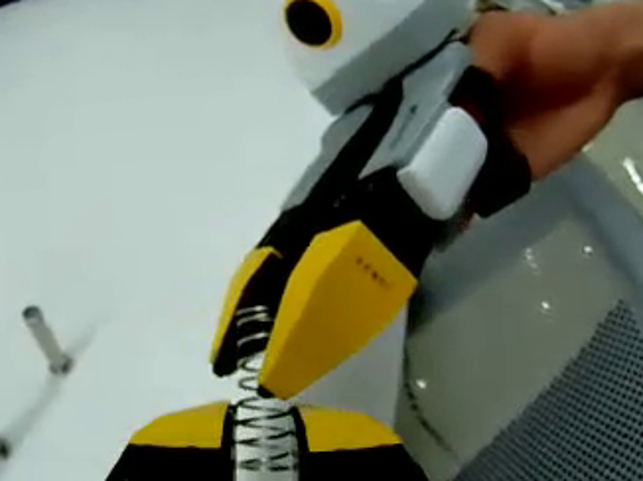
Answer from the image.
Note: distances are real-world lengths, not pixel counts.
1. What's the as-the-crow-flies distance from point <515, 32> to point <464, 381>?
217 mm
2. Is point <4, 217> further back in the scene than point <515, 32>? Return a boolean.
True
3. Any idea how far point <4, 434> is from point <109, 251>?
166 mm
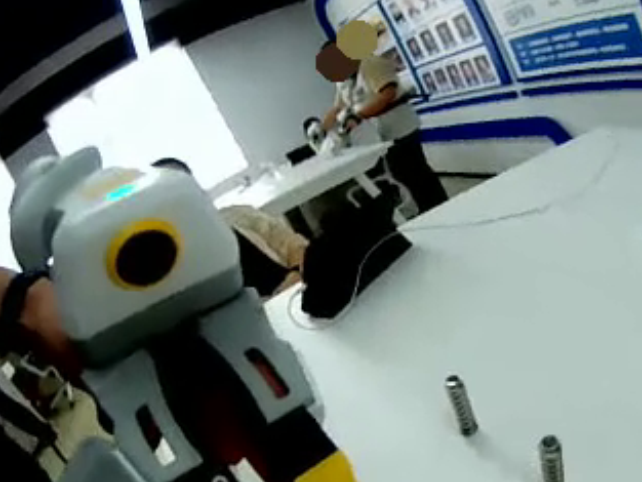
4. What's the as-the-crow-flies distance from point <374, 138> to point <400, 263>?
1985 mm
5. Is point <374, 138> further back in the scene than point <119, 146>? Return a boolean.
False
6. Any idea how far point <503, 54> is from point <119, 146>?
3584 mm
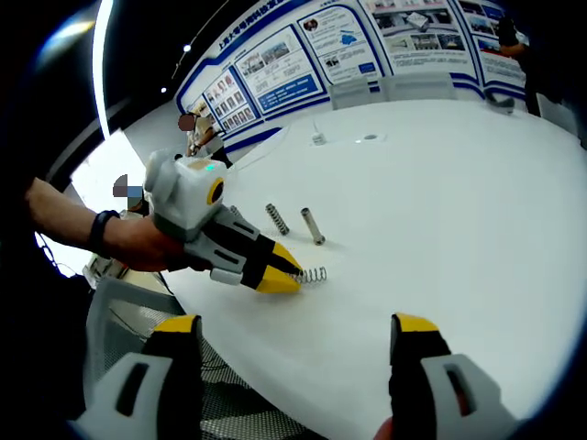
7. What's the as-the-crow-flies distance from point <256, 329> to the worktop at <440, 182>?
352 mm
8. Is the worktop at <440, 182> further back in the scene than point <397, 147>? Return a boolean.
False
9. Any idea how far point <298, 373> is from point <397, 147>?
475 mm
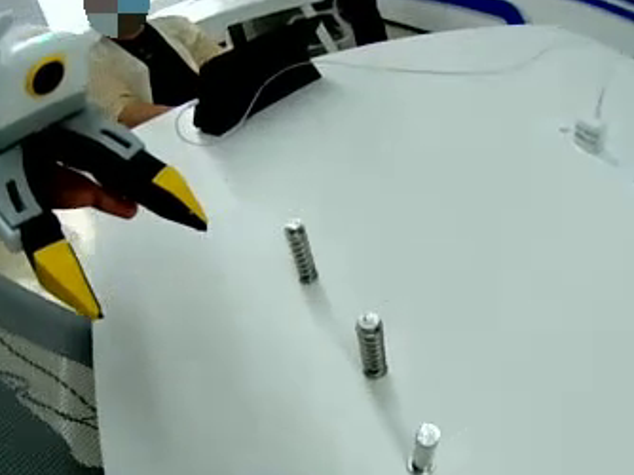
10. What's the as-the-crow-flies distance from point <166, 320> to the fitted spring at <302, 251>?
135 mm
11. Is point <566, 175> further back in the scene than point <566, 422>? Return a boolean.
True
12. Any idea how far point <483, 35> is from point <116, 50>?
976 mm
